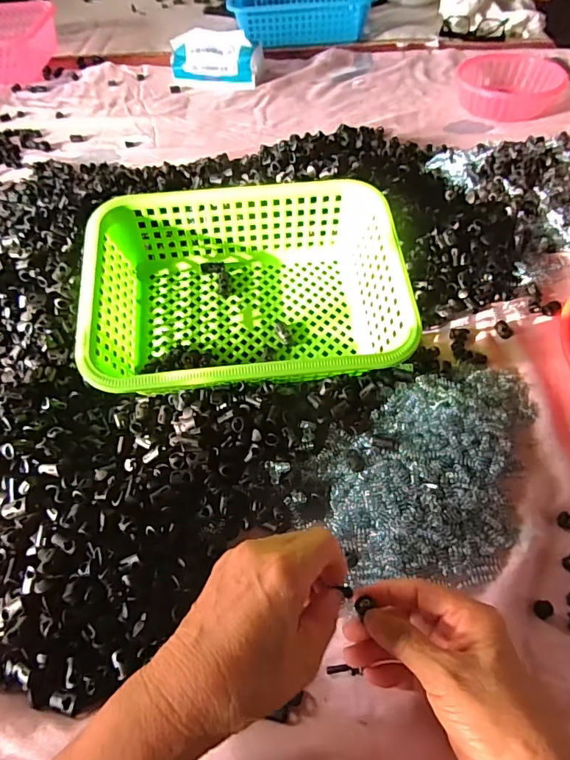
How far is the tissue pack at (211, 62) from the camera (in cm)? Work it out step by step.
Endpoints: (170, 58), (262, 61)
True span: about 17.3 cm
Apparent span = sqrt((262 - 170)^2 + (61 - 58)^2) = 92 px
Focal length: about 450 px
Depth = focal length * true span / apparent span = 450 * 17.3 / 92 = 84.6 cm
